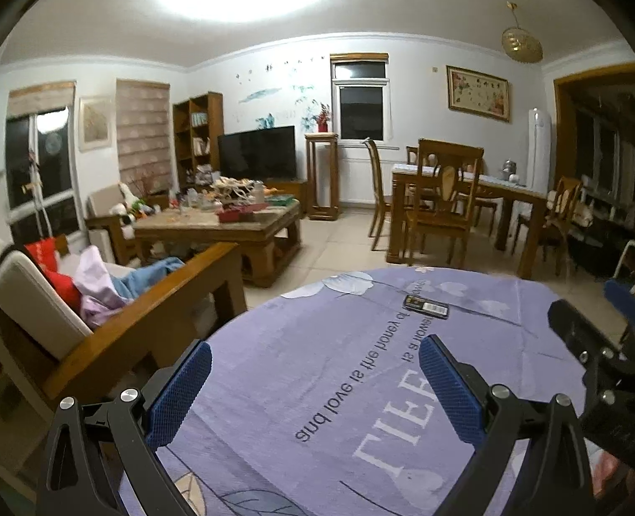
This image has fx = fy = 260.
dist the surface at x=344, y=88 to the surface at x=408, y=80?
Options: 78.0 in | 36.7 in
36.7 in
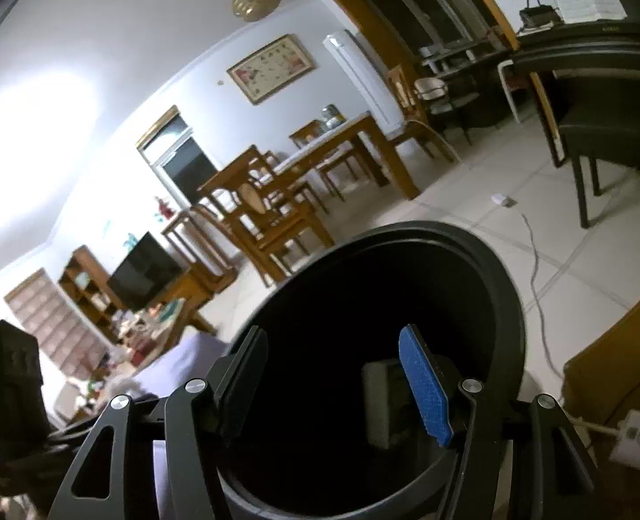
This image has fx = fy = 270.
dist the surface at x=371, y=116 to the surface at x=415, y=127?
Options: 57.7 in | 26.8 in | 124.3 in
26.8 in
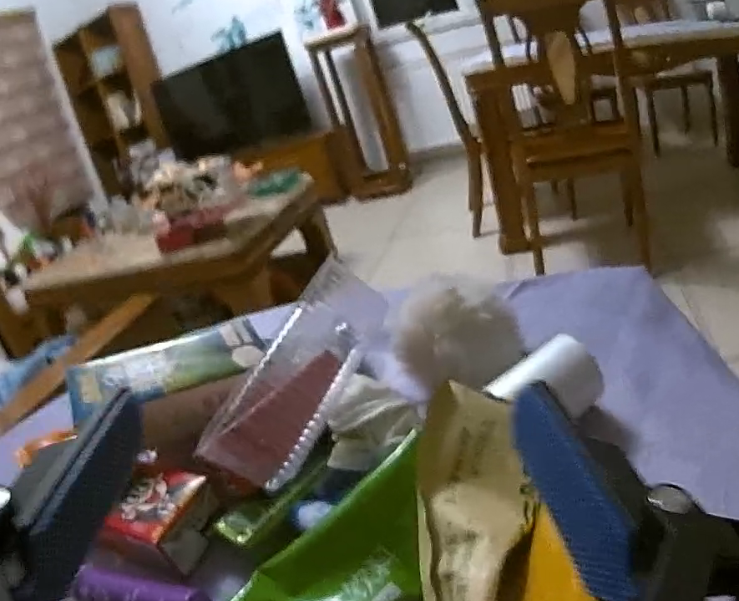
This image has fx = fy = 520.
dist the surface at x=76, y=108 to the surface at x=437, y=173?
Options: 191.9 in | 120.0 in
120.0 in
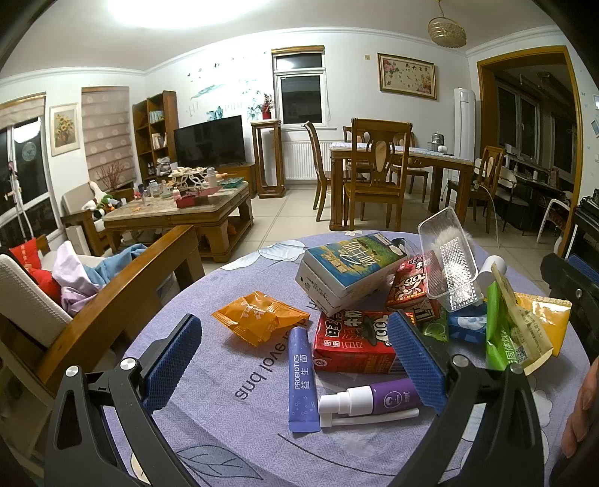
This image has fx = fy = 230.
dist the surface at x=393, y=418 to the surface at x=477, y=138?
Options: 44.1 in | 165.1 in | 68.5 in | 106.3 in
165.1 in
